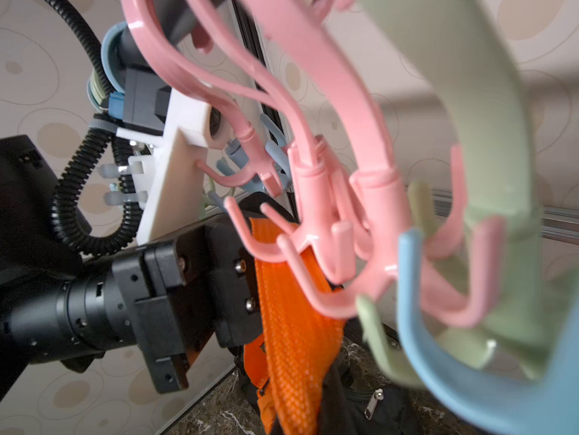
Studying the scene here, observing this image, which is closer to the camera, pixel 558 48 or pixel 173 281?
pixel 173 281

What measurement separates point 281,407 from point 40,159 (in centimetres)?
17.6

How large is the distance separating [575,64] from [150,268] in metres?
0.426

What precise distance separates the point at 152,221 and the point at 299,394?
4.34 inches

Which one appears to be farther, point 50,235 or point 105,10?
point 105,10

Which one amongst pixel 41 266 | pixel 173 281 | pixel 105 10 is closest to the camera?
pixel 173 281

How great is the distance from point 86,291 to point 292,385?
139 millimetres

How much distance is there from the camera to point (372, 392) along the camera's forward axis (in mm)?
69

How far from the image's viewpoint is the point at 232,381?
73.2cm

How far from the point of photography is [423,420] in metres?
0.516

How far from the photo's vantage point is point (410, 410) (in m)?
0.534

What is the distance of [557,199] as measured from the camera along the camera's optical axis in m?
0.304

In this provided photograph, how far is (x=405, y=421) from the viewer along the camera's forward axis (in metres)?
0.525

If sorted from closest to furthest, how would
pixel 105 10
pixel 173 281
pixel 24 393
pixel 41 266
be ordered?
pixel 173 281, pixel 41 266, pixel 105 10, pixel 24 393

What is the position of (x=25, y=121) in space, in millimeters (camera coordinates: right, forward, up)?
(-440, 466, 150)

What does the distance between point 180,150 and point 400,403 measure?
0.635m

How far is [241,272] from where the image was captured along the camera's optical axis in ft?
0.467

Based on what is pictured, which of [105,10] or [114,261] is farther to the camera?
[105,10]

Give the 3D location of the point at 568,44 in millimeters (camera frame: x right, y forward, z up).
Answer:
(298, 241, 172)

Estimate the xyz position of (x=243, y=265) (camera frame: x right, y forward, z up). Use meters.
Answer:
(-0.024, 0.143, -0.025)

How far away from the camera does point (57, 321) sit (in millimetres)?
150

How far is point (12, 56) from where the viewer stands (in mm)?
443

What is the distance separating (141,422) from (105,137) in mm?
812
